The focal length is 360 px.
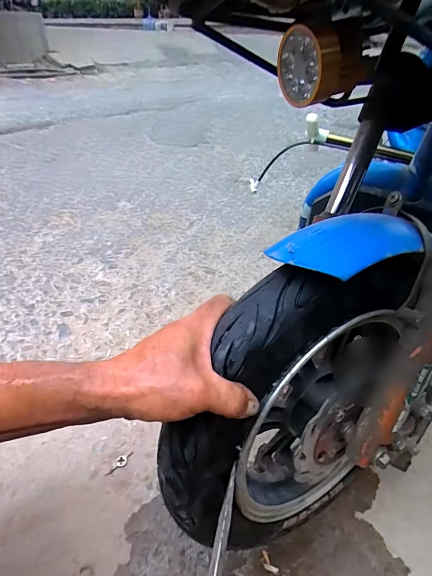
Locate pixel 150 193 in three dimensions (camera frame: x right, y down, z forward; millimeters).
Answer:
(-304, -437, 1655)

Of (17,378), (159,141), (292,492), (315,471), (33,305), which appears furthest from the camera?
(159,141)

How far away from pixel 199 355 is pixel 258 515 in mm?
229

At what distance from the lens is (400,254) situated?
1.012 feet

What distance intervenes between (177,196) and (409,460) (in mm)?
1343

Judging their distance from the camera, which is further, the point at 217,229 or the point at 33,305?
the point at 217,229

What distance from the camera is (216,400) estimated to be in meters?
0.264

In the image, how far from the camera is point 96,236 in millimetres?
1315

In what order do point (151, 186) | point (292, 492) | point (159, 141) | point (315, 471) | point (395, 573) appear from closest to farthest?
point (315, 471) → point (292, 492) → point (395, 573) → point (151, 186) → point (159, 141)

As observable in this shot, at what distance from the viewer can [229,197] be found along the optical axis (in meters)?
1.671

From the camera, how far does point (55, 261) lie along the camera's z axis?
1.172 m

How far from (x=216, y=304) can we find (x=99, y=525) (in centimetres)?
47.1

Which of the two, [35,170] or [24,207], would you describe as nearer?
[24,207]

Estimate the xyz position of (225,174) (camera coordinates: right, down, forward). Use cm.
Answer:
(5.2, -60.1, 190.4)

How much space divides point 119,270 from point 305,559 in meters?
0.892

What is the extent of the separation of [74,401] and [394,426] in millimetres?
293

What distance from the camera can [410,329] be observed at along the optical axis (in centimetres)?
32.9

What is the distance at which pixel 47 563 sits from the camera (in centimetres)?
52.0

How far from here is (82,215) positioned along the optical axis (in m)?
1.459

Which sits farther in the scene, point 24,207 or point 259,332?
point 24,207

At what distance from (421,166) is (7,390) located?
1.742 ft

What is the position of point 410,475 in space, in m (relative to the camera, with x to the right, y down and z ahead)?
(0.345, 0.333, 0.635)

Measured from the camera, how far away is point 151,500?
1.944 feet
